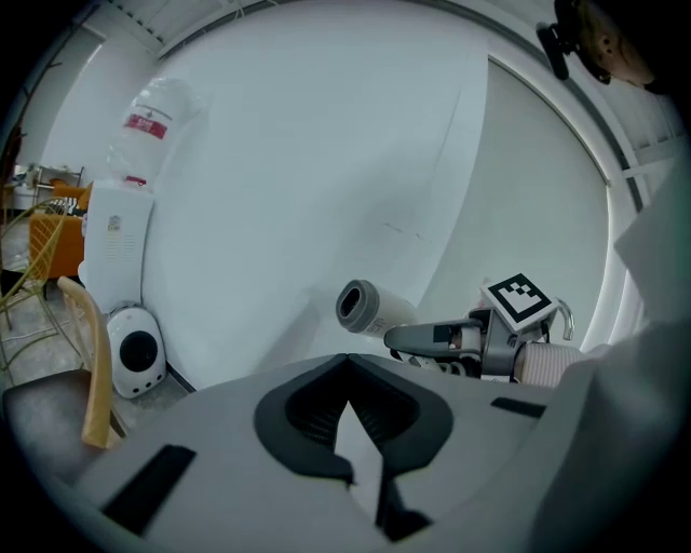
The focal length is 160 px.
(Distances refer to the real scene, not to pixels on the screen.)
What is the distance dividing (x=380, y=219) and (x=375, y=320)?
24.5 centimetres

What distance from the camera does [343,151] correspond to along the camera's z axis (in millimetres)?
342

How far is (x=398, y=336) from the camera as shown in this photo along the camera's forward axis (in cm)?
17.9

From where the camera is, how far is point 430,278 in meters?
0.351

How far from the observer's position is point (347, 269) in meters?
0.368

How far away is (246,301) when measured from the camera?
40.1cm

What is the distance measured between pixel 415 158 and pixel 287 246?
1.238 feet

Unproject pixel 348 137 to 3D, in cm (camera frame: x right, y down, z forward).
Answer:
(0.5, -34.7, 33.6)

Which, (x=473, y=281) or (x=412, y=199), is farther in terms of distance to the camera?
(x=473, y=281)

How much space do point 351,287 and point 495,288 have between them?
0.169 m

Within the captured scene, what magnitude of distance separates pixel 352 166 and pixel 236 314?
493mm

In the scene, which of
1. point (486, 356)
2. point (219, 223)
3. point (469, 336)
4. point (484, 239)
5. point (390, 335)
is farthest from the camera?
point (484, 239)

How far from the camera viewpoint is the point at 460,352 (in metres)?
0.131

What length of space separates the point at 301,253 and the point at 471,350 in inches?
14.11

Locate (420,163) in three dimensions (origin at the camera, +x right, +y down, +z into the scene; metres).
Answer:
(0.178, -0.270, 0.326)

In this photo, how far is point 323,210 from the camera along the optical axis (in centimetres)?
36.1

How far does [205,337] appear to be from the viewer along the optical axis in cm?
41.7

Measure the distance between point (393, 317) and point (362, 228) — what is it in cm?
22.3

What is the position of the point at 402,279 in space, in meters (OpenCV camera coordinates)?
(0.127, 0.007, 0.358)

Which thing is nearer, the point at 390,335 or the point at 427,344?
the point at 427,344

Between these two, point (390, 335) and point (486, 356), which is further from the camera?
point (390, 335)

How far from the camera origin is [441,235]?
0.339 meters

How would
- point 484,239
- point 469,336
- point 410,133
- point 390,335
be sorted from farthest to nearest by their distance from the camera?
point 484,239 → point 410,133 → point 390,335 → point 469,336
